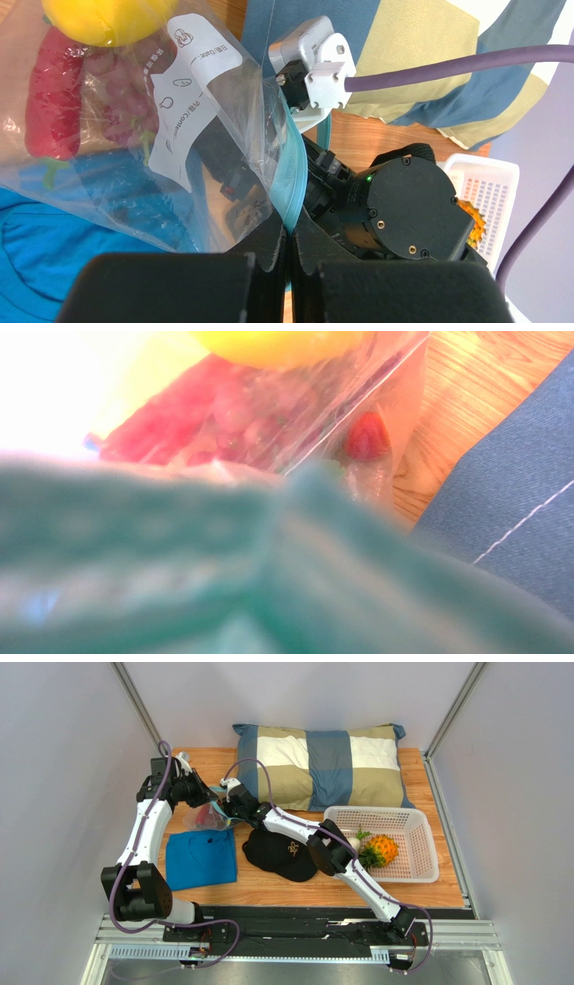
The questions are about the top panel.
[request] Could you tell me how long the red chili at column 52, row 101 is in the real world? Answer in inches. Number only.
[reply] 3.6
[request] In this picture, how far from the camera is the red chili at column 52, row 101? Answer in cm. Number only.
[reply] 21.4
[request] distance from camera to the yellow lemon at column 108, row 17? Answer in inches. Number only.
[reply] 7.9
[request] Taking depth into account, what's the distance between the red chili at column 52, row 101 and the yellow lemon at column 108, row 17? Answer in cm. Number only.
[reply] 7.5
